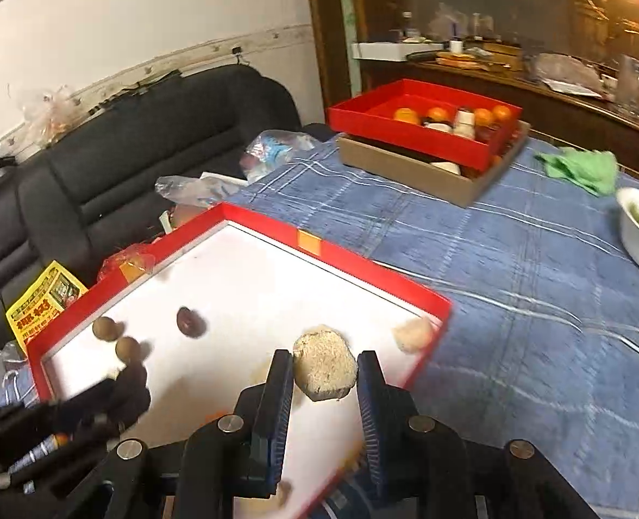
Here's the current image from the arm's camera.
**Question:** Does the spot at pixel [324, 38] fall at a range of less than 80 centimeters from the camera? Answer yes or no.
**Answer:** No.

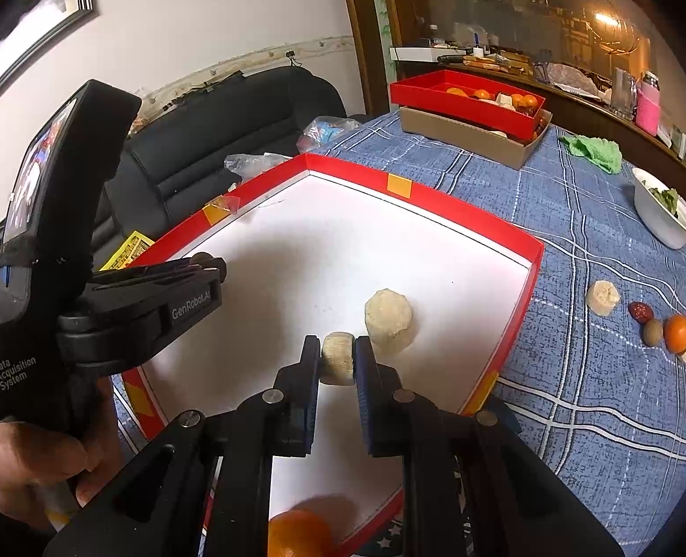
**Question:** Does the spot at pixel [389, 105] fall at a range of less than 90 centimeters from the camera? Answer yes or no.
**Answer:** No.

